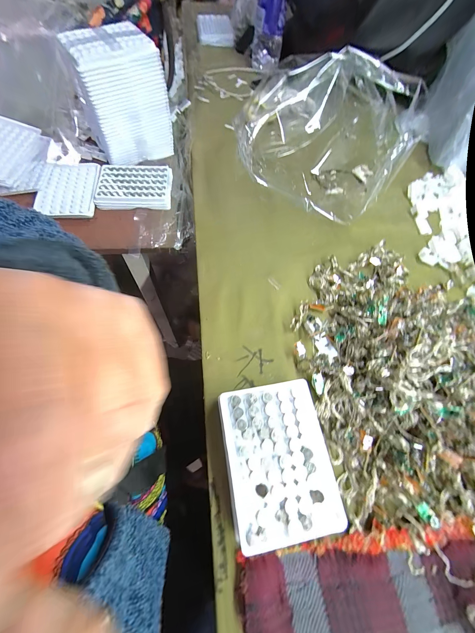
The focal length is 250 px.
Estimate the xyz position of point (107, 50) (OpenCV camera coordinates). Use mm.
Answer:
(-186, -382, 359)

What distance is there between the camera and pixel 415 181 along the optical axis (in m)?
0.450

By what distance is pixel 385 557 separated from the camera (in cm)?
21.6

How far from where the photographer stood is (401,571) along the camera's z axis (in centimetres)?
21.3

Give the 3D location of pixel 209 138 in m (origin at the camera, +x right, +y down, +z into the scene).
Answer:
(-0.053, -0.335, 0.469)

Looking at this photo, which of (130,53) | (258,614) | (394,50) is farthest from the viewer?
(394,50)

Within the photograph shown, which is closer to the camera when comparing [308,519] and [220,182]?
[308,519]

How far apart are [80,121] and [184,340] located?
2.531ft

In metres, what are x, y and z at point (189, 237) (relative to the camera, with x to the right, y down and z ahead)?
(-0.082, -0.136, 0.429)

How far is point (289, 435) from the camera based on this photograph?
0.796 ft

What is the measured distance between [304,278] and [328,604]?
0.333m

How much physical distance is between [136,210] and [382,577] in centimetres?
56.8

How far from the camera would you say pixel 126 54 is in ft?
1.208

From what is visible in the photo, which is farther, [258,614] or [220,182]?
[220,182]

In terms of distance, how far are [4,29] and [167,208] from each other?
54.4cm

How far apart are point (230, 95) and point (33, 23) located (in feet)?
1.423

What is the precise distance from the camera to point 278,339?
0.321 metres

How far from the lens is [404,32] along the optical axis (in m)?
0.446

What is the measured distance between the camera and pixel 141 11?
434 mm

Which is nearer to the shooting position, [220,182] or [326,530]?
[326,530]

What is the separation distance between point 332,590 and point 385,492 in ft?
0.306

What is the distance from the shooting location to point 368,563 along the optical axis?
215mm

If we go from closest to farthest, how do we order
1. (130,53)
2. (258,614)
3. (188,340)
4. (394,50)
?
1. (258,614)
2. (130,53)
3. (394,50)
4. (188,340)
